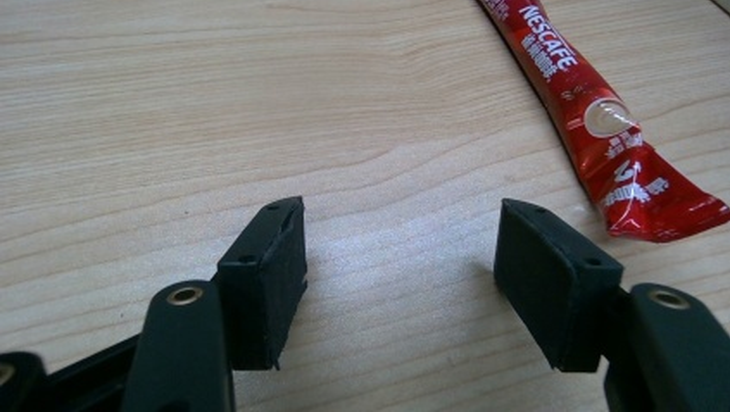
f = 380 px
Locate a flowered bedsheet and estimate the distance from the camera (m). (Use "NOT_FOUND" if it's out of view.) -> NOT_FOUND
